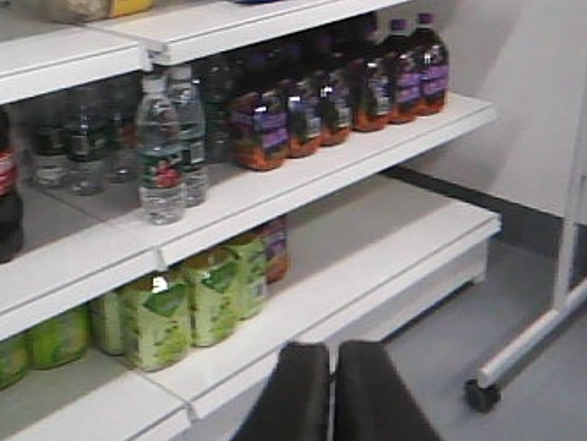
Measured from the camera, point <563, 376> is 165 centimeters away.
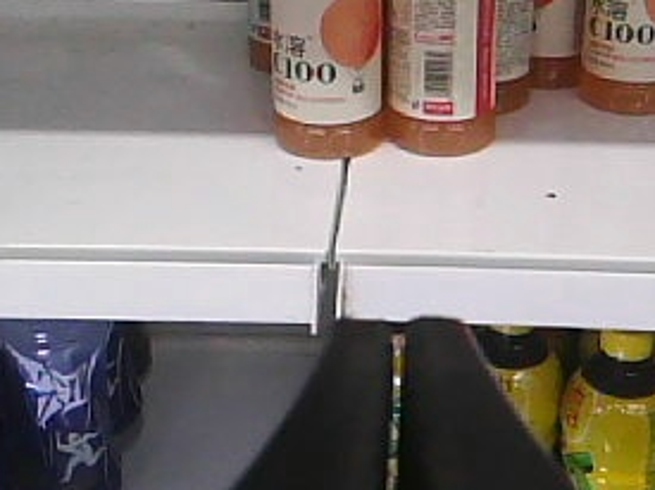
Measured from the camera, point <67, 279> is 58 centimeters away.
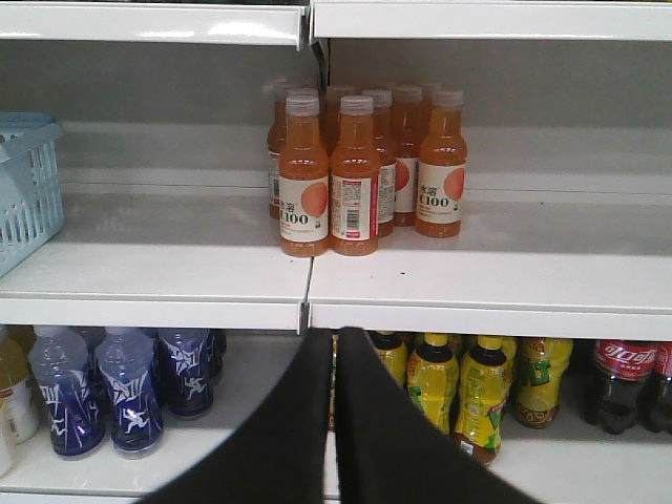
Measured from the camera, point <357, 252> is 66 centimeters away.
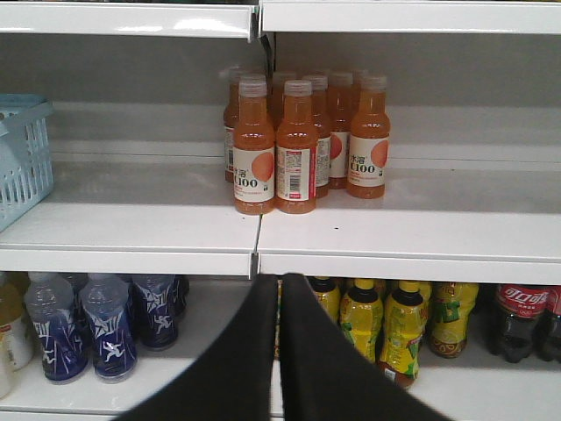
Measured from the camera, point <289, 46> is 79 centimeters away.
